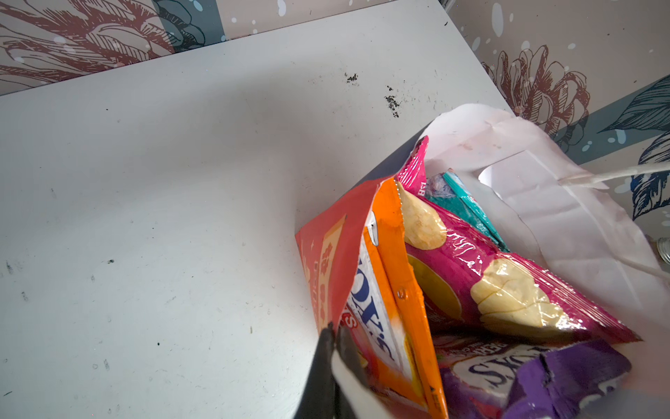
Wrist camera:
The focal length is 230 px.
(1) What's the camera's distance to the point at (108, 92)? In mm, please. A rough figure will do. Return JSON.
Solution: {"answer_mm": 347}
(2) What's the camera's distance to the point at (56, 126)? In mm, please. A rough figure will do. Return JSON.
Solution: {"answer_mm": 320}
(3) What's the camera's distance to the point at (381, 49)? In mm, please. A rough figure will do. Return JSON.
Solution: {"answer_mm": 498}
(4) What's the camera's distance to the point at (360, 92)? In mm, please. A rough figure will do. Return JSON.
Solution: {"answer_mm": 456}
